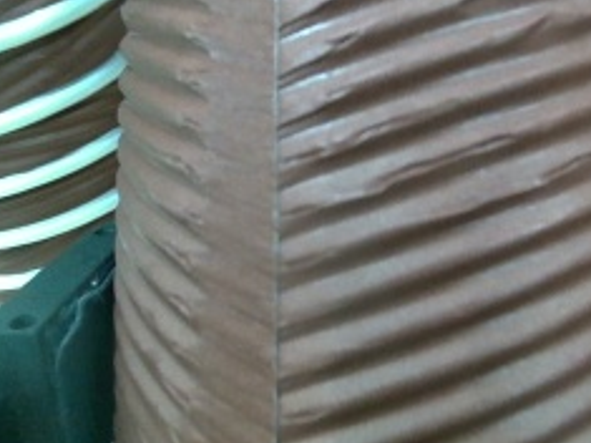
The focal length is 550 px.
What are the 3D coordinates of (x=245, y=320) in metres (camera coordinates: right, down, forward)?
(-0.005, 0.009, 0.052)

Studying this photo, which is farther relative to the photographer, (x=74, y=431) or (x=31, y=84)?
(x=31, y=84)

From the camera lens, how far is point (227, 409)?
0.054 metres

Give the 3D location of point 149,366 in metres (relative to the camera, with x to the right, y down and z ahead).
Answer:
(-0.016, 0.016, 0.063)

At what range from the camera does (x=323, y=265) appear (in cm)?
5.0

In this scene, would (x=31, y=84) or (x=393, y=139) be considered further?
(x=31, y=84)

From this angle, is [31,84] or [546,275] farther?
[31,84]

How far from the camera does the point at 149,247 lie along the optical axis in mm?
62

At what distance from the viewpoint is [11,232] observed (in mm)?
126

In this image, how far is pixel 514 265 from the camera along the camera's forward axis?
0.049 m

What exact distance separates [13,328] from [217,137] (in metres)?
0.035

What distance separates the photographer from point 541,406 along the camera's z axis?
4.9 cm

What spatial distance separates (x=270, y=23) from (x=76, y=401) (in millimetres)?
53

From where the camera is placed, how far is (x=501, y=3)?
4.7 cm

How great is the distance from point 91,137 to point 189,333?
7.8 cm

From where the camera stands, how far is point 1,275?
0.131 metres

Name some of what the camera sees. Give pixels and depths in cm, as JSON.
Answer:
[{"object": "cup", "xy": [403, 215], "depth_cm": 4.8}]
